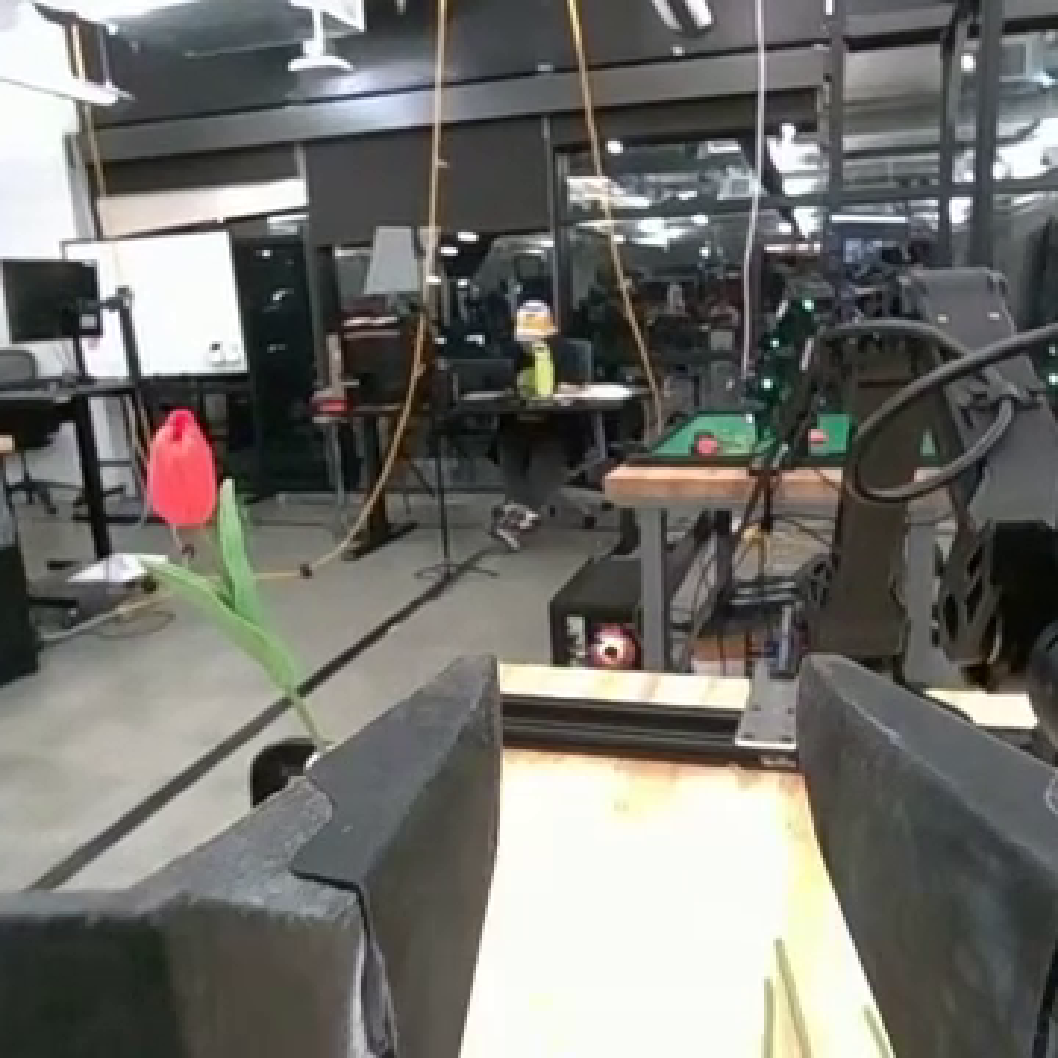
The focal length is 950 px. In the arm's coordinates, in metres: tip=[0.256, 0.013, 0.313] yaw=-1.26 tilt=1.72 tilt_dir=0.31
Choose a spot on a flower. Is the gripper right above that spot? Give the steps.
Flower: pixel (183, 489)
Where the gripper would land: below the image
Gap right in the image ~ -0.184 m
Gap up in the image ~ 0.319 m
Image right, in the arm's axes = (cos(yaw), sin(yaw)) = (cos(-1.26), sin(-1.26)) = (0.306, -0.952)
Image up, in the arm's axes = (-sin(yaw), cos(yaw)) = (0.952, 0.306)
Move = gap right * image right + gap up * image up = -0.184 * (0.306, -0.952) + 0.319 * (0.952, 0.306) = (0.247, 0.273) m
New position = tip + move = (0.256, 0.013) + (0.247, 0.273) = (0.503, 0.286) m
Distance to move = sqrt(0.247**2 + 0.273**2) = 0.368 m
Lined up (within 0.02 m)? 0.368 >= 0.02, so no
